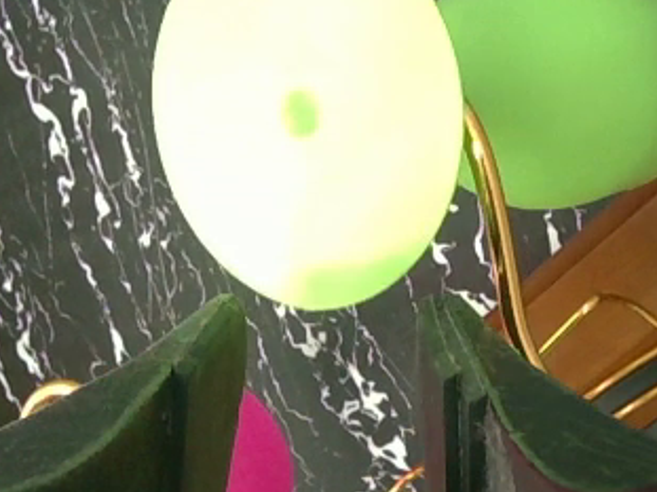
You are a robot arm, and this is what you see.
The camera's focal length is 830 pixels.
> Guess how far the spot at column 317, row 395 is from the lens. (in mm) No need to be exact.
534
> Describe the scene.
A robot's or hand-held gripper's two dark green fingers reach over a dark surface with white, marble-like veins. Between and beyond them is a pale, overexposed green oval object, with another rounded green object at the upper right and a bright pink one at the lower left. Shiny gold curved metal pieces and a brown, wood-like object are on the right.
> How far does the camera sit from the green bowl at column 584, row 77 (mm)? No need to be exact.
220
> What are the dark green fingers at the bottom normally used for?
They are normally used for gripping and picking up objects.
